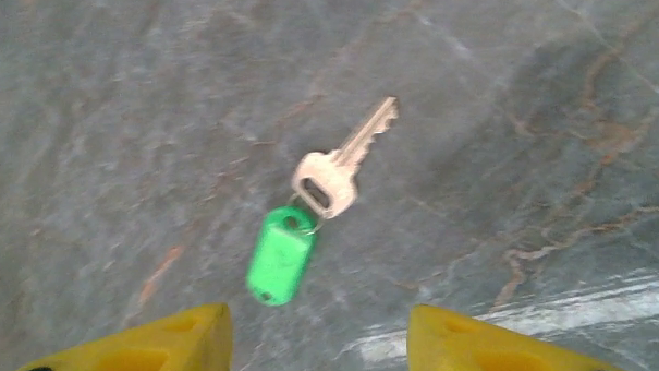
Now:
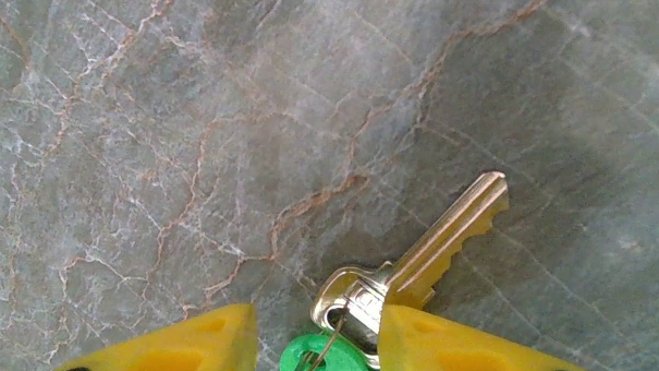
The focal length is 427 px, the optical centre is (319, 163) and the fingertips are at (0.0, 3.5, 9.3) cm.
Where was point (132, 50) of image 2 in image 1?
[212, 19]
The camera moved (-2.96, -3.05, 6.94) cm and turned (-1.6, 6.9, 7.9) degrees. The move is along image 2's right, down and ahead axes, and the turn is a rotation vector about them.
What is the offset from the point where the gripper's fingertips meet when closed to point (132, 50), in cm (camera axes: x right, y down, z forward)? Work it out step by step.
In image 1: (212, 19)
Lens distortion: small
Corrected for the turn = (212, 19) rotated by (1.6, -6.9, -7.9) degrees = (133, 20)
Disparity in y = 20 - 50 = -30 px
Pixels from centre = 20 - 163 = -143 px
Depth = (focal length * move down - pixels from centre * move ahead) / disparity = (427 * (-3.05) - (-143) * 6.94) / (-30) = (-1302.35 - (-992.42)) / (-30) = -309.93 / (-30) = 10.3 cm
Right of the camera = (x - centre x) * depth / focal length = (132 - 319) * 10.3 / 427 = -4.5 cm
Down from the camera = (y - centre y) * depth / focal length = (50 - 163) * 10.3 / 427 = -2.7 cm
From the fingertips = (right, down, depth) - fingertips = (-4.5, -2.7, 10.3) - (0.0, 3.5, 9.3) = (-4.5, -6.2, 1.0) cm
Between the fingers? no
